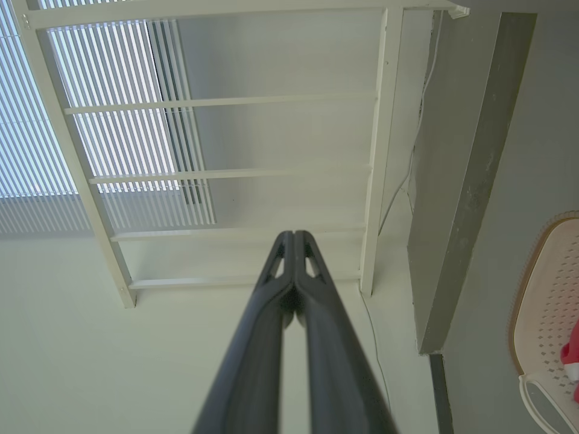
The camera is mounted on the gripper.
Checking the basket @ (556, 270) against pixel (29, 375), the one with less depth is the basket @ (556, 270).
Pixel (84, 72) sits 32 inches from the camera.
The distance from the camera to pixel (407, 343) comes out to 41 inches.
Pixel (407, 343) and the basket @ (556, 270) are 27 inches apart.
In the real scene, pixel (29, 375) and pixel (176, 381) are separated by 21 inches, point to point.
Along the camera's viewing axis, pixel (240, 261) is 44 inches out.
